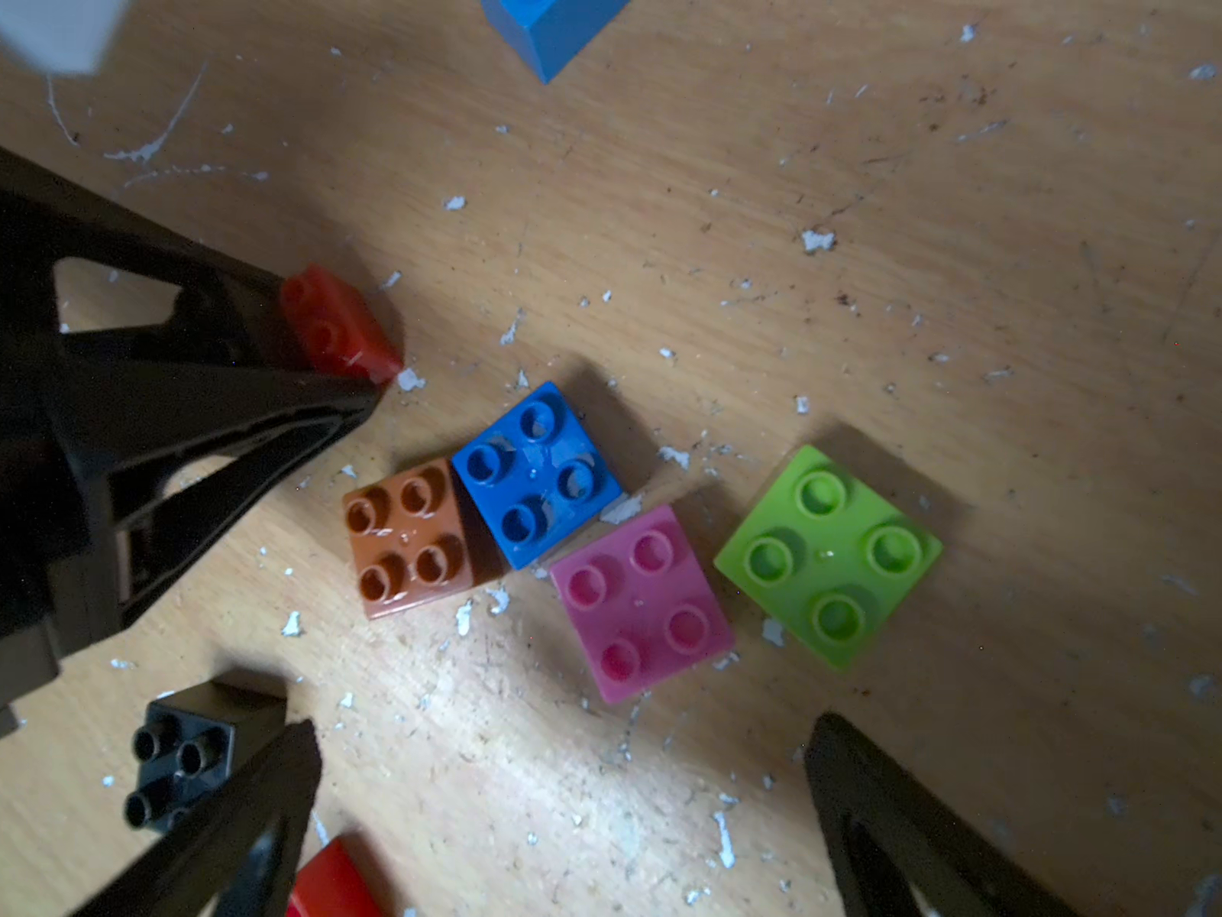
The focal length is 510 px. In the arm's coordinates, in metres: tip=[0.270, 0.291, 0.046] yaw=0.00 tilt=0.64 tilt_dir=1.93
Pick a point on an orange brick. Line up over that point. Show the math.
Orange brick: pixel (400, 513)
Spot straight below the gripper: (590, 685)
Offset right in the image ≈ -0.045 m
Offset up in the image ≈ 0.041 m
Image right, in the arm's axes = (cos(yaw), sin(yaw)) = (cos(0.00), sin(0.00)) = (1.000, 0.000)
Image up, in the arm's axes = (-sin(yaw), cos(yaw)) = (0.000, 1.000)
Move = offset right * image right + offset up * image up = -0.045 * (1.000, 0.000) + 0.041 * (0.000, 1.000) = (-0.045, 0.041) m
Goal = tip + move = (0.270, 0.291) + (-0.045, 0.041) = (0.225, 0.332) m
Distance to move = sqrt((-0.045)^2 + 0.041^2) = 0.061 m
Lined up before moving (within 0.02 m)? 0.061 >= 0.02, so no
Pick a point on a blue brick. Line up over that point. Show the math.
Blue brick: pixel (538, 479)
Spot straight below the gripper: (590, 685)
Offset right in the image ≈ -0.009 m
Offset up in the image ≈ 0.048 m
Image right, in the arm's axes = (cos(yaw), sin(yaw)) = (cos(0.00), sin(0.00)) = (1.000, 0.000)
Image up, in the arm's axes = (-sin(yaw), cos(yaw)) = (0.000, 1.000)
Move = offset right * image right + offset up * image up = -0.009 * (1.000, 0.000) + 0.048 * (0.000, 1.000) = (-0.009, 0.048) m
Goal = tip + move = (0.270, 0.291) + (-0.009, 0.048) = (0.261, 0.339) m
Distance to move = sqrt((-0.009)^2 + 0.048^2) = 0.049 m
Lined up before moving (within 0.02 m)? 0.049 >= 0.02, so no
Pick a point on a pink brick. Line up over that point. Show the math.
Pink brick: pixel (640, 600)
Spot straight below the gripper: (590, 685)
Offset right in the image ≈ 0.015 m
Offset up in the image ≈ 0.023 m
Image right, in the arm's axes = (cos(yaw), sin(yaw)) = (cos(0.00), sin(0.00)) = (1.000, 0.000)
Image up, in the arm's axes = (-sin(yaw), cos(yaw)) = (0.000, 1.000)
Move = offset right * image right + offset up * image up = 0.015 * (1.000, 0.000) + 0.023 * (0.000, 1.000) = (0.015, 0.023) m
Goal = tip + move = (0.270, 0.291) + (0.015, 0.023) = (0.285, 0.314) m
Distance to move = sqrt(0.015^2 + 0.023^2) = 0.027 m
Lined up before moving (within 0.02 m)? 0.027 >= 0.02, so no
